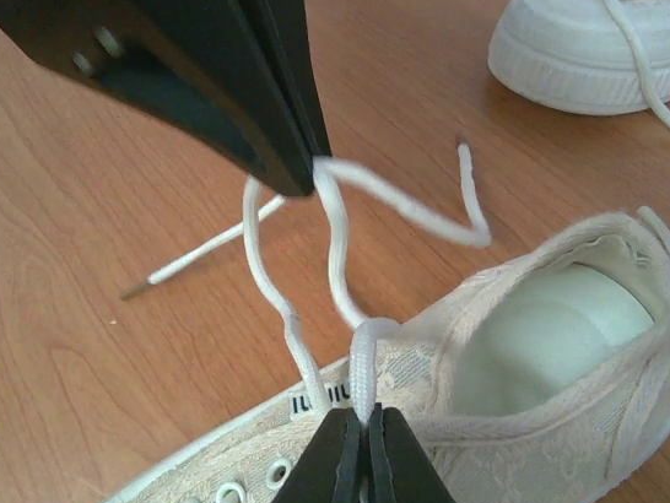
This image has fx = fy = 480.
Prompt: Depth check: is the surface at (x=198, y=479) in front of the surface at (x=632, y=404) from the camera's point of view?
Response: Nope.

Prompt: How far is the surface at (x=404, y=445) from me, looking through this camera (inches)? No need to be exact. Answer in a sentence.
Response: The distance between the lens and the surface at (x=404, y=445) is 3 inches.

Prompt: closest to cam between the surface at (x=47, y=444) and the surface at (x=76, y=65)? Answer in a sentence.
Response: Between the surface at (x=47, y=444) and the surface at (x=76, y=65), the one closer to the camera is the surface at (x=76, y=65).

Prompt: what depth is the surface at (x=469, y=95) at
[inches] No need to be exact. Answer in a sentence.
Response: Relative to the camera, the surface at (x=469, y=95) sits at a depth of 11 inches.

Prompt: Give me the range from the camera to the surface at (x=479, y=384). [inches] No need to be exact. Answer in a sentence.
Response: From the lens, the surface at (x=479, y=384) is about 5 inches away.

Prompt: Distance from the surface at (x=469, y=95) to the surface at (x=198, y=479) (inches)? No need to be exact. Answer in a sentence.
Response: The direct distance between the surface at (x=198, y=479) and the surface at (x=469, y=95) works out to 9 inches.

